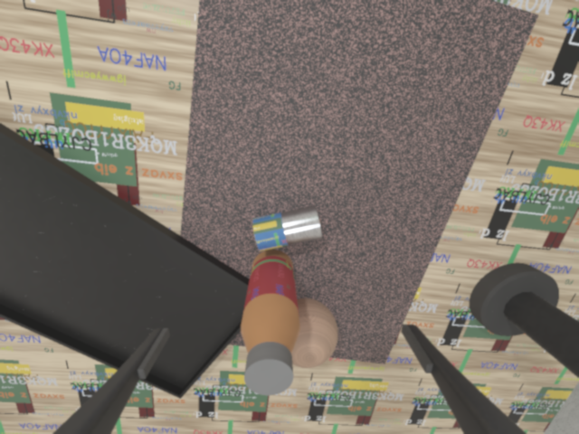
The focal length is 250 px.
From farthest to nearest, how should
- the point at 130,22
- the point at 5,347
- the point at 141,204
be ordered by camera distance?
the point at 5,347 → the point at 141,204 → the point at 130,22

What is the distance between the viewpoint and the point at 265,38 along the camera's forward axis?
204 mm

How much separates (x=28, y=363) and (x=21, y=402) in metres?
0.07

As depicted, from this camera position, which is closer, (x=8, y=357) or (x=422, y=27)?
(x=422, y=27)

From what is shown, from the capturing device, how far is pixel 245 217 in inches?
9.96

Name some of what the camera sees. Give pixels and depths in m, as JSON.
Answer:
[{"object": "bottle", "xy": [270, 324], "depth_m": 0.169}, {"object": "tray", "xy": [107, 271], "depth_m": 0.262}, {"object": "ball", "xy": [314, 334], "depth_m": 0.231}, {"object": "battery", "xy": [287, 228], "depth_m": 0.225}]

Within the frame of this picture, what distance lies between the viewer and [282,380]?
0.15m

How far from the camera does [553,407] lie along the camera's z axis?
375 mm

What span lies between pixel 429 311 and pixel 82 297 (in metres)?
0.40

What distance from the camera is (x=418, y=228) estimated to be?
0.27 metres

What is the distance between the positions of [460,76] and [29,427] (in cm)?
66.5

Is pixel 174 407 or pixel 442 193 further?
pixel 174 407

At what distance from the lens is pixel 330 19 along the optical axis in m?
0.20

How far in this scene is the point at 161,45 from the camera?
20.3 centimetres

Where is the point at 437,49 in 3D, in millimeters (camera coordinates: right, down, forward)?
(127, -144, 212)

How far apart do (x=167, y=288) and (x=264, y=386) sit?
0.559ft

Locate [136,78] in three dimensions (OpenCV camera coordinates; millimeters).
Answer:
(-130, -118, 210)

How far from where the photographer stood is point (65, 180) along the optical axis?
9.05 inches
